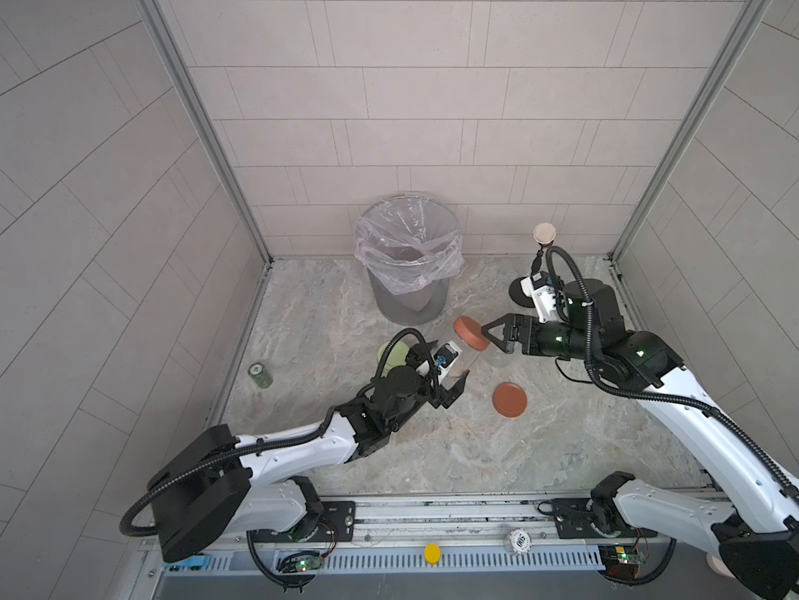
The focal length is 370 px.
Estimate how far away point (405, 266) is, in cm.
83.2
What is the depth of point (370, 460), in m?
0.822
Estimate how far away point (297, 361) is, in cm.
97.6
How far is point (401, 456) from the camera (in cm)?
82.7
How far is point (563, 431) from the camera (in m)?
0.866
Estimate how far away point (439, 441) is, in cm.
84.9
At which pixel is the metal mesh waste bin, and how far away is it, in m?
(389, 304), 1.073 m
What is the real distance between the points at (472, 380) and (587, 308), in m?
0.500
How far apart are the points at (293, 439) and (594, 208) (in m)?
1.036
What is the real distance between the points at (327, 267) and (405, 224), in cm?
34.7
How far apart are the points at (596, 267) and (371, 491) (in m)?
0.938
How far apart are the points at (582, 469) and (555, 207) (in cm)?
72.2
